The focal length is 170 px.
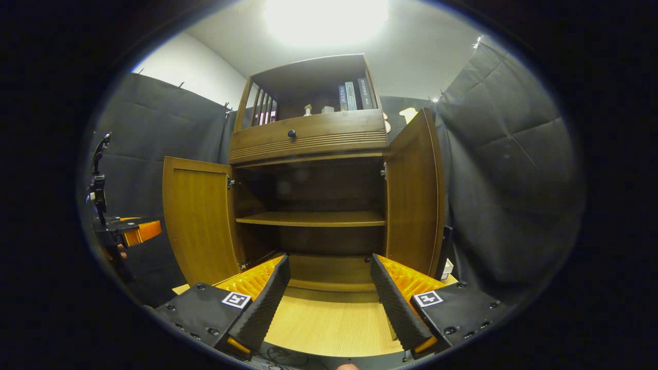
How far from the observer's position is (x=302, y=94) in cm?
86.7

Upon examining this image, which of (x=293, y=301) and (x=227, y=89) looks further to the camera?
(x=227, y=89)

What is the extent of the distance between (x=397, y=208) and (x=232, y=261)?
24.06 inches

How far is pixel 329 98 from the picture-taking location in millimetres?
877

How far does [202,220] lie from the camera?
15.82 inches

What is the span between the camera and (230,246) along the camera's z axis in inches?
19.94

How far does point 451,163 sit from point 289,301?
50.87 inches

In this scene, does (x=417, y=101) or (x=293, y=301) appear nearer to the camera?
(x=293, y=301)

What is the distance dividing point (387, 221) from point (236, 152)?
575 mm

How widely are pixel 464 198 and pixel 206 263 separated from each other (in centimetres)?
131.4

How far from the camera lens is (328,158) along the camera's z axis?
485 millimetres

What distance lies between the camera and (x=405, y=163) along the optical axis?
26.9cm

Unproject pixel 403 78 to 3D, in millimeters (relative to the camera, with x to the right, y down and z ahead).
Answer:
(706, -1222, 1144)

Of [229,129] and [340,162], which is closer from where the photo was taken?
[340,162]

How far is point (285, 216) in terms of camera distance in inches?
23.84

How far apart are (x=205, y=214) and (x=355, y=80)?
0.965m

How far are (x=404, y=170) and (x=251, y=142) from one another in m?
0.512

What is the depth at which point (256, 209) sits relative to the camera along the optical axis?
2.324 feet

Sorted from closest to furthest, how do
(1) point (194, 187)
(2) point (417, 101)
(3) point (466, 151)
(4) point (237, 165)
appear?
(1) point (194, 187) < (4) point (237, 165) < (3) point (466, 151) < (2) point (417, 101)

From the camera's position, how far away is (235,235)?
1.770ft

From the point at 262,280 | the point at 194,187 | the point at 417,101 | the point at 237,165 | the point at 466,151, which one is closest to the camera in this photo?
the point at 262,280

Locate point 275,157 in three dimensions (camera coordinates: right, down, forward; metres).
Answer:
(-0.181, -0.118, 0.506)

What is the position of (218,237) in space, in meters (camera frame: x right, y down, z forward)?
(-0.395, 0.193, 0.460)
